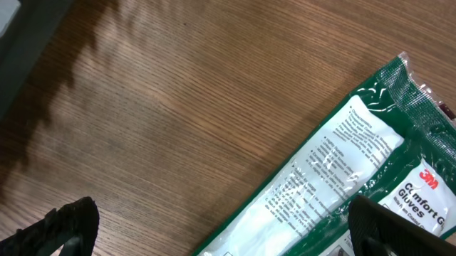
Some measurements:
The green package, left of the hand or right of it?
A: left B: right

B

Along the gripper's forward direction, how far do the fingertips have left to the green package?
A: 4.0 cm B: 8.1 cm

B

